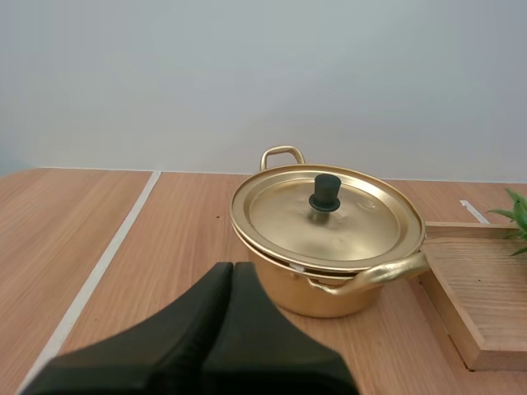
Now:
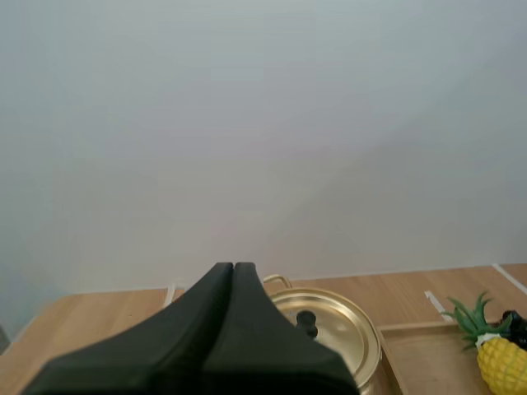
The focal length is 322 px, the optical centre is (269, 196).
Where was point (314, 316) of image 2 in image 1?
[337, 182]
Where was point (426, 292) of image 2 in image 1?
[461, 201]
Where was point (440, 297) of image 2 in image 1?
[478, 206]
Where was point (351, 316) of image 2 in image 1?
[382, 196]
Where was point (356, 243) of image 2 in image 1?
[384, 135]
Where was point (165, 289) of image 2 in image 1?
[149, 173]
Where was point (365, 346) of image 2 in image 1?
[402, 226]
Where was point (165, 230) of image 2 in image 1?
[152, 92]
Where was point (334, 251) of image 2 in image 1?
[357, 144]
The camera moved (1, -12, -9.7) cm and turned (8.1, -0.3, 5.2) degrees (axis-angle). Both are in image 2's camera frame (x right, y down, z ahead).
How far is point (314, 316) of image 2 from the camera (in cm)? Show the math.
Same point in image 1: (337, 182)
Lens distortion: small
Without the rotation = (337, 182) rotated by (-8.1, 0.3, -5.2) degrees = (339, 221)
Parallax in y = 221 - 316 = -95 px
Pixels from centre = 221 - 196 = 25 px
Depth = (focal length · move down - pixels from centre · move ahead) / parallax = (322 · (-12) - 25 · (-9.7)) / (-95) = (-3864 - (-242.5)) / (-95) = -3621.5 / (-95) = 38.1 cm
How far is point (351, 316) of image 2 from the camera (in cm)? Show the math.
Same point in image 1: (382, 196)
Lens distortion: small
Without the rotation = (382, 196) rotated by (-8.1, 0.3, -5.2) degrees = (386, 231)
Parallax in y = 231 - 316 = -85 px
Pixels from centre = 231 - 196 = 35 px
Depth = (focal length · move down - pixels from centre · move ahead) / parallax = (322 · (-12) - 35 · (-9.7)) / (-85) = (-3864 - (-339.5)) / (-85) = -3524.5 / (-85) = 41.5 cm
